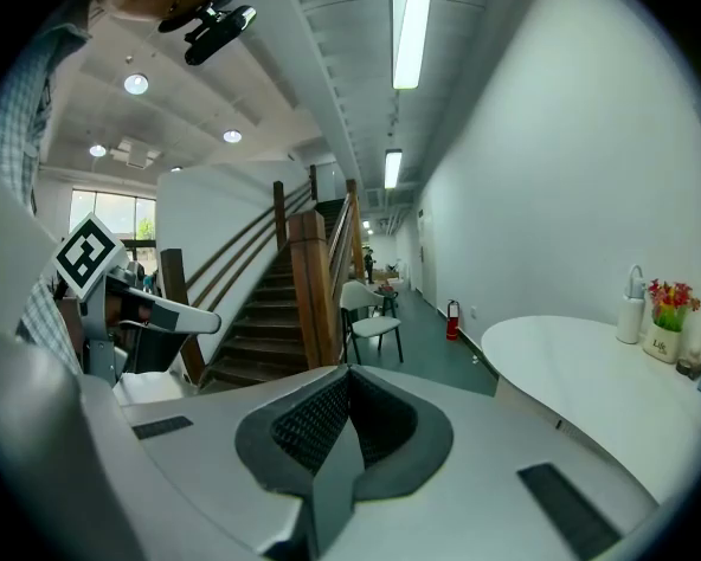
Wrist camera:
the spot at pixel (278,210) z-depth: 10.2 ft
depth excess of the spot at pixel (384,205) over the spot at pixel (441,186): 8.2 ft
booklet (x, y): not found
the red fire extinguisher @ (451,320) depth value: 6.0 ft
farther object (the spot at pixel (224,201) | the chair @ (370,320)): the spot at pixel (224,201)
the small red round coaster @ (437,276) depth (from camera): not found
